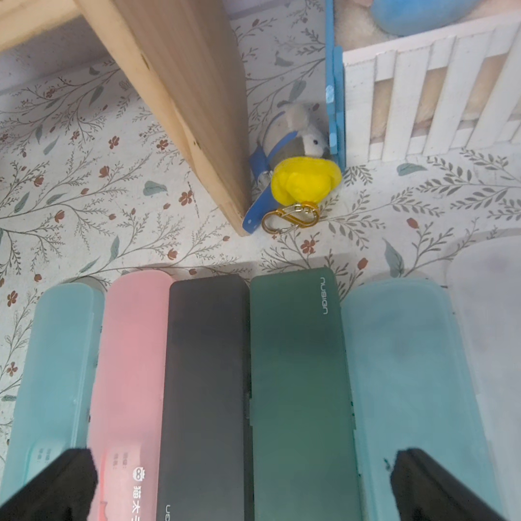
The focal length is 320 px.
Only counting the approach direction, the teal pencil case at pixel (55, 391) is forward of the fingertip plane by 16.7 cm.
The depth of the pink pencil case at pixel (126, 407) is 28.7 cm.
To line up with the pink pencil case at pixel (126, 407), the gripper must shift left.
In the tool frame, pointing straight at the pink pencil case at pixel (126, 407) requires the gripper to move down.
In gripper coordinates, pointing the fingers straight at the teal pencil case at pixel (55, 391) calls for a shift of 17.9 cm left and 13.3 cm down.
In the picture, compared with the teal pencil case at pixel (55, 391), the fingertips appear lower.
